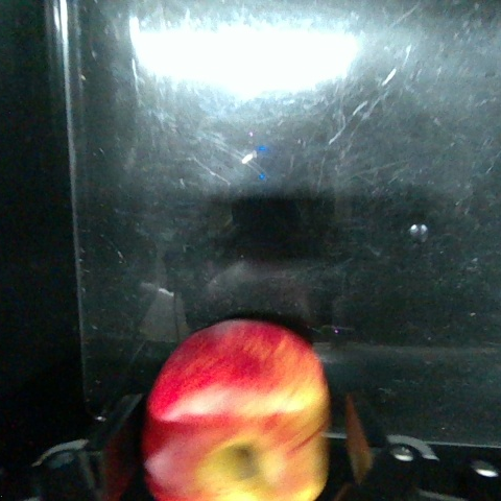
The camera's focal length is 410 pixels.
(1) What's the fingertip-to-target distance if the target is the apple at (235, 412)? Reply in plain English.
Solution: The gap from the gripper tips to the apple at (235, 412) is around 3.1 centimetres.
